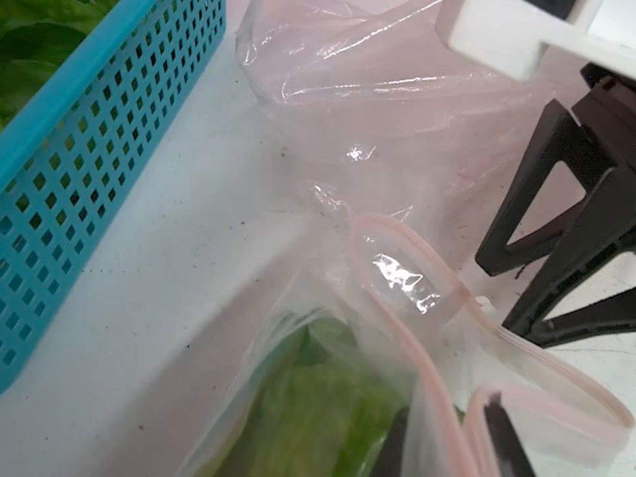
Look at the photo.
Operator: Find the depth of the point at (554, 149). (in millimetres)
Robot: That's 173 mm.
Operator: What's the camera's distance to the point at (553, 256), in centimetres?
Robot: I'd say 15.3 cm.
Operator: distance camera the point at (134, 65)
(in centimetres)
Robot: Estimated at 27.2 cm.
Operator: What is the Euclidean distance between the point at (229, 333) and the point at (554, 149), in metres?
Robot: Just about 0.186 m.
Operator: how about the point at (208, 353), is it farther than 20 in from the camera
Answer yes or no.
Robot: no
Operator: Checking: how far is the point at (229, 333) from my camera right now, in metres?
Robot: I'd say 0.264 m.
